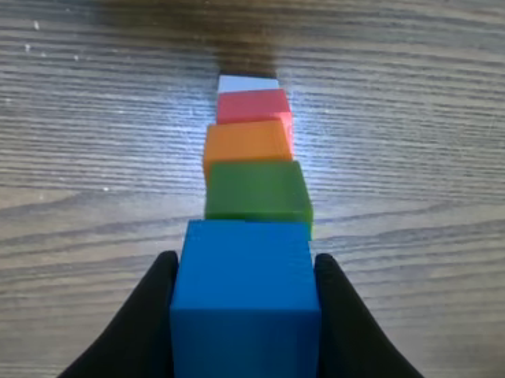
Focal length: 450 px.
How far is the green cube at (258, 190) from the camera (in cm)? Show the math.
True size ≈ 2.6 cm
Endpoints: (209, 185), (308, 196)
Size in the image = √((308 − 209)² + (196 − 185)²) = 100 px
Depth = focal length × true size ÷ size in the image = 450 × 2.6 ÷ 100 = 11.7 cm
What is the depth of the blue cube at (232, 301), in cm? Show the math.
True size ≈ 2.6 cm
Endpoints: (171, 301), (318, 301)
Size in the image = 318 − 171 = 147 px
Depth = focal length × true size ÷ size in the image = 450 × 2.6 ÷ 147 = 8.0 cm
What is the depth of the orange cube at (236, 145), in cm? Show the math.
True size ≈ 2.6 cm
Endpoints: (204, 153), (287, 135)
Size in the image = √((287 − 204)² + (153 − 135)²) = 85 px
Depth = focal length × true size ÷ size in the image = 450 × 2.6 ÷ 85 = 13.8 cm
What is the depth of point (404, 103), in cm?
20.4
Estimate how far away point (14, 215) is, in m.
0.224
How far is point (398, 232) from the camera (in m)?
0.232
